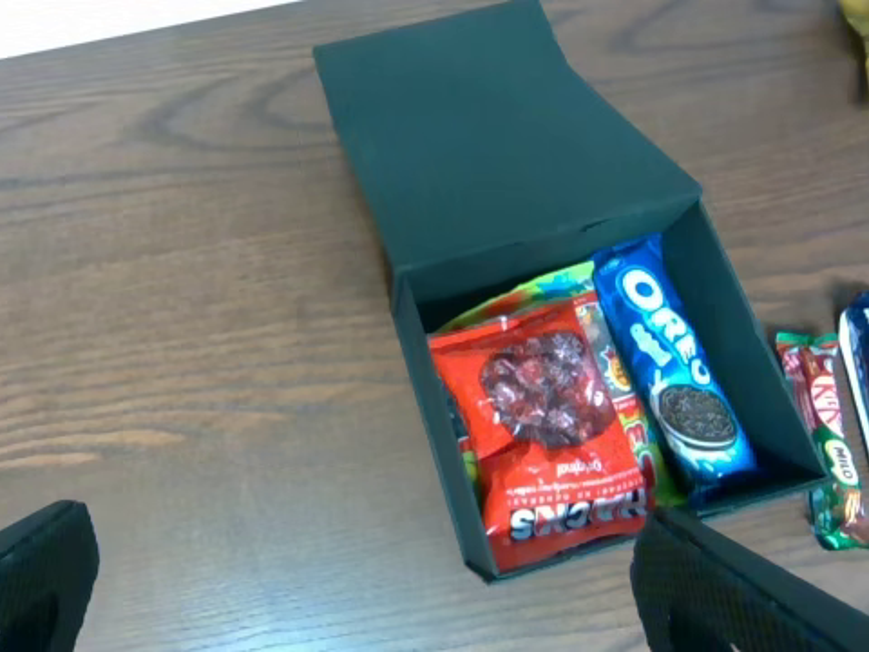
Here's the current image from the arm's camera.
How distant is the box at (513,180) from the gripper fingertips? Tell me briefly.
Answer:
13 inches away.
